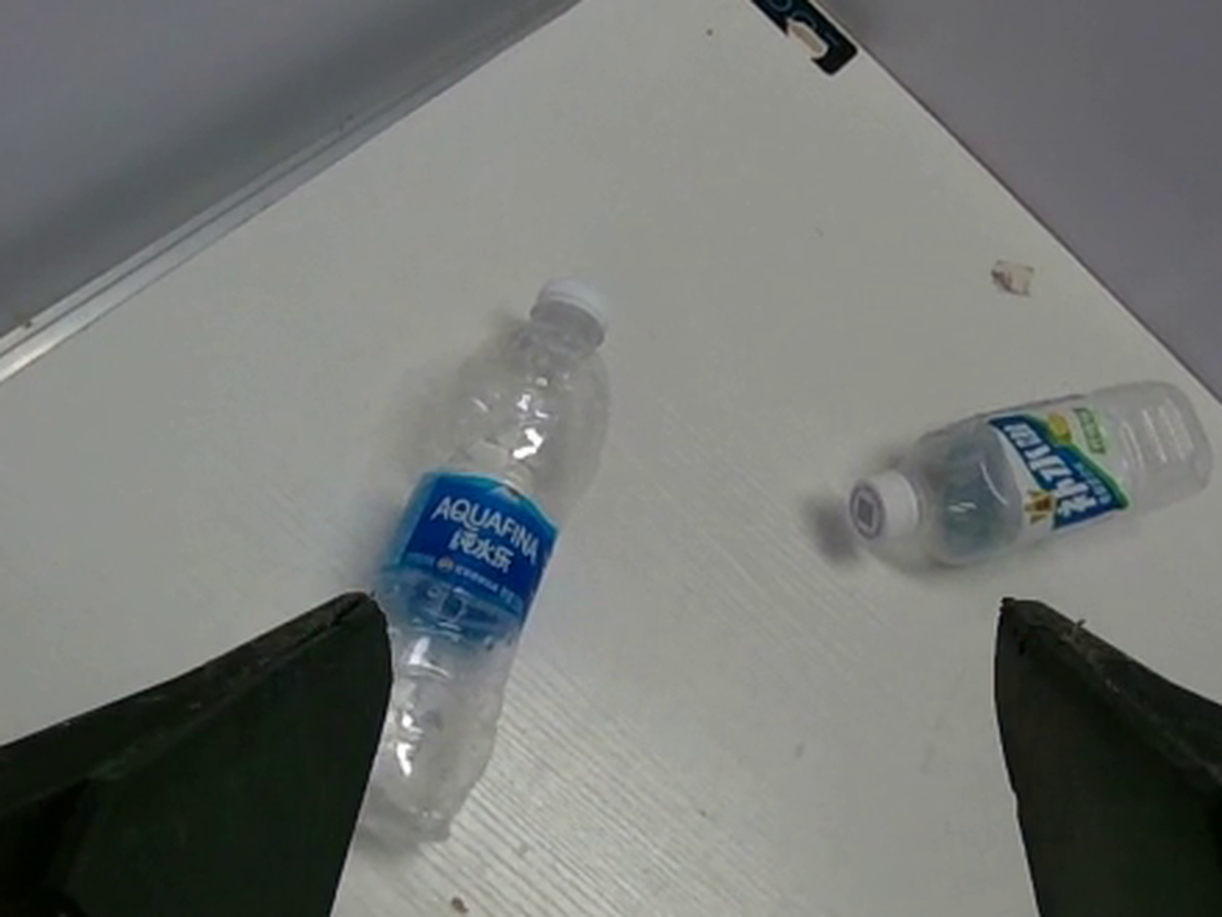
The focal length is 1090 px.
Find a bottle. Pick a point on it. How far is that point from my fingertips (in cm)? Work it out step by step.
Where the fingertips would meet: at (686, 622), depth ≈ 14.9 cm
Bottle: at (529, 407), depth ≈ 41.3 cm
Forward = object depth − fingertip depth = 41.3 − 14.9 = 26.4 cm
Right of the fingertips ≈ -6.9 cm
Down from the fingertips ≈ -5.2 cm
Straight-line distance = √(forward² + right² + down²) = √(26.4² + (-6.9)² + (-5.2)²) = 27.8 cm
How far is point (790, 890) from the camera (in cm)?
44.5
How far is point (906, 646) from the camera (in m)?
0.508
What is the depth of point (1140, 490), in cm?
52.0
